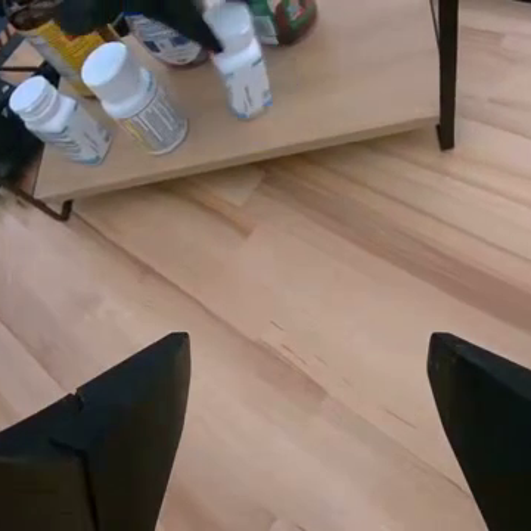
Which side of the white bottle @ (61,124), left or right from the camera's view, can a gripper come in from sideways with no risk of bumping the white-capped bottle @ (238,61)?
left
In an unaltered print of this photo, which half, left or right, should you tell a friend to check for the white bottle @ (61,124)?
left
